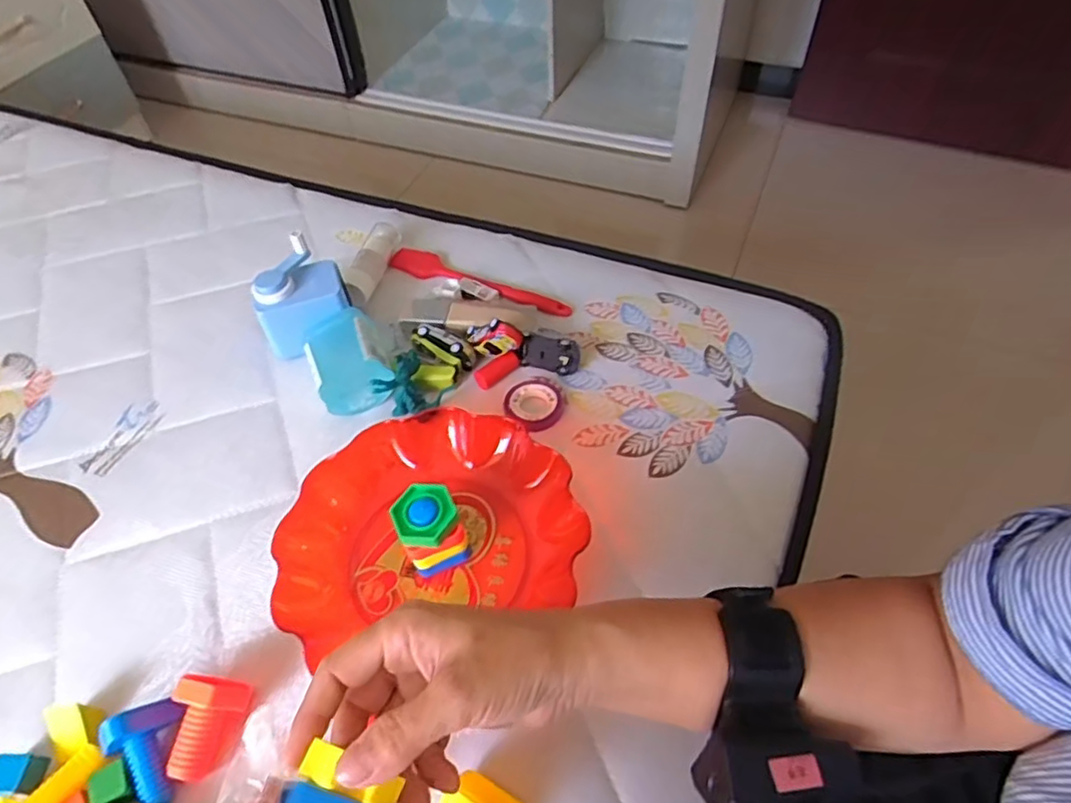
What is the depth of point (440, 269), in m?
0.640
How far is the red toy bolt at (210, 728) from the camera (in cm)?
38.7
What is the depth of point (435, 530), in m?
0.431
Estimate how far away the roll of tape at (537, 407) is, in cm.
54.9
